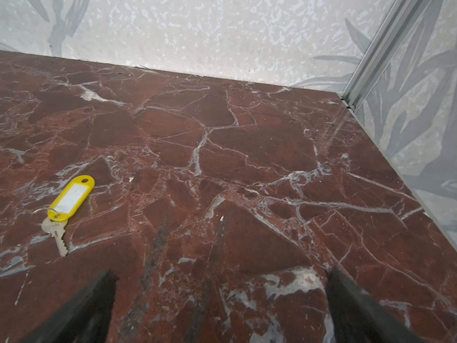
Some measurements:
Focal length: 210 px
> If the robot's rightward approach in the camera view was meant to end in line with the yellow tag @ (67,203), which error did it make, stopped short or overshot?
overshot
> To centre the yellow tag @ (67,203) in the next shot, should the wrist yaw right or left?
left
